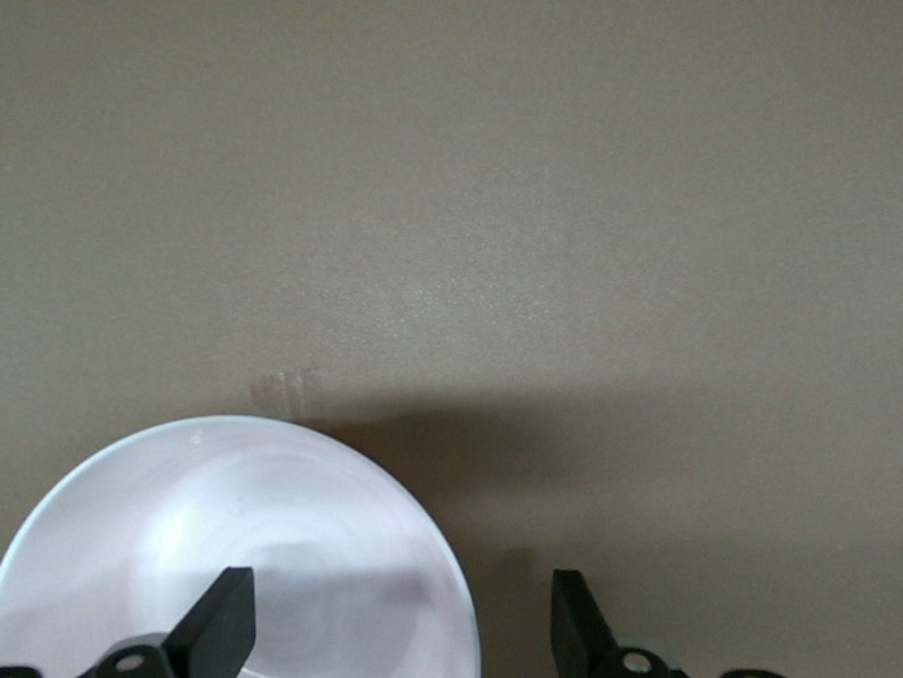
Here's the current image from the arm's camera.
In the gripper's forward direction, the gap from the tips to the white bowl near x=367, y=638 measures 1.2 centimetres.
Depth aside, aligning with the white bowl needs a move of 1.2 centimetres left and 2.2 centimetres down.
